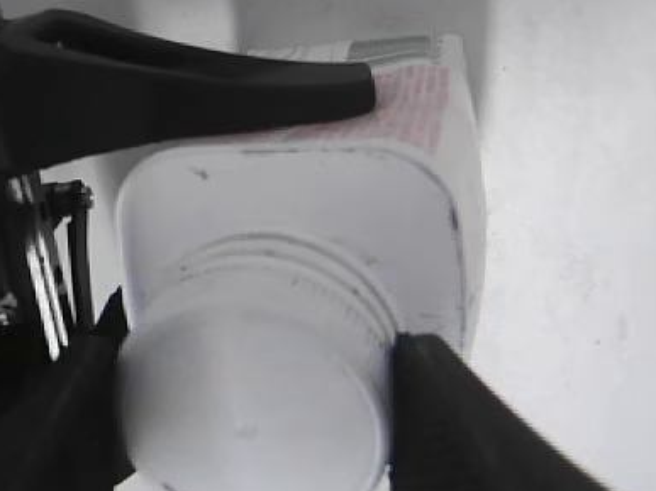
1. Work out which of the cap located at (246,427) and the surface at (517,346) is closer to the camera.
cap located at (246,427)
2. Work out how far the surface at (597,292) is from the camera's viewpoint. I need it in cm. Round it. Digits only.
22
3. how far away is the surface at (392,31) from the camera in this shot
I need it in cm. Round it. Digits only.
20
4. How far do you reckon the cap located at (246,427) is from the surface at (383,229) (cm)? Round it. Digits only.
4
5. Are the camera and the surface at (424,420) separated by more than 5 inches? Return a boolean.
false
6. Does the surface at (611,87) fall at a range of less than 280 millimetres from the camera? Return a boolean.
true
